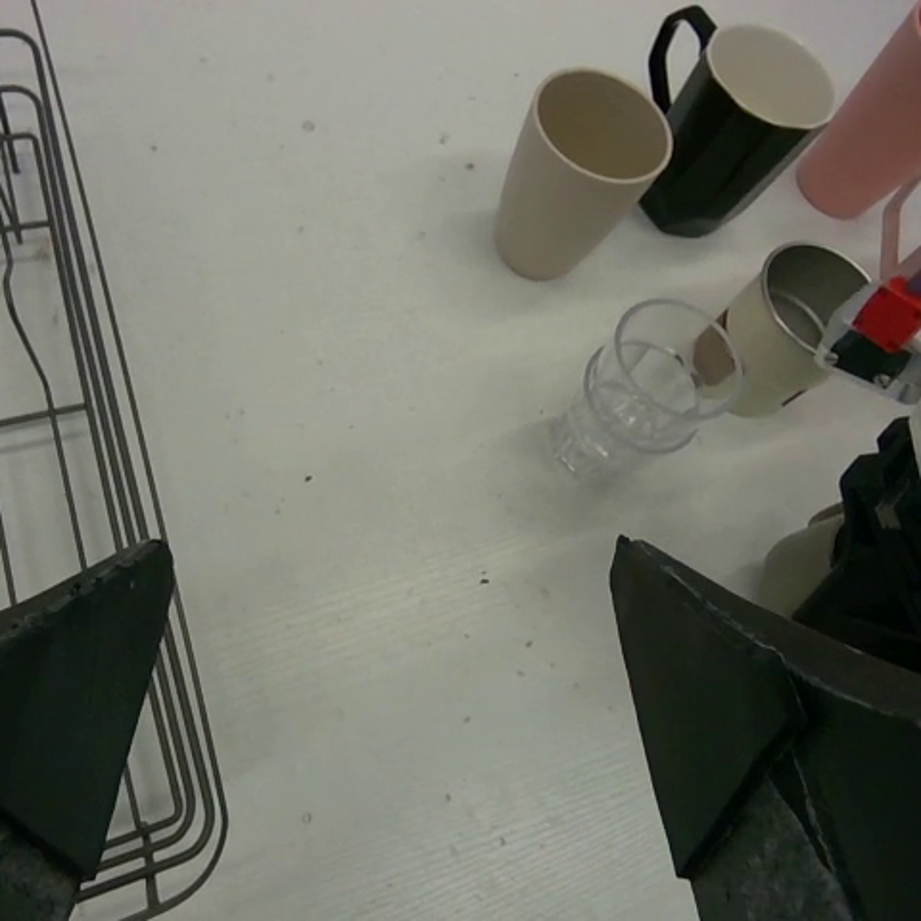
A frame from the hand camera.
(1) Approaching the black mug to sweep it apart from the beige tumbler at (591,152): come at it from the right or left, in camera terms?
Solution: left
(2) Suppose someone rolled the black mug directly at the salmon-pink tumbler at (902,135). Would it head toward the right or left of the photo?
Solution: right
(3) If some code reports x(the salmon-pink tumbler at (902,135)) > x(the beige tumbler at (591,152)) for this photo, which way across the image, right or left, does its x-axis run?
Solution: right
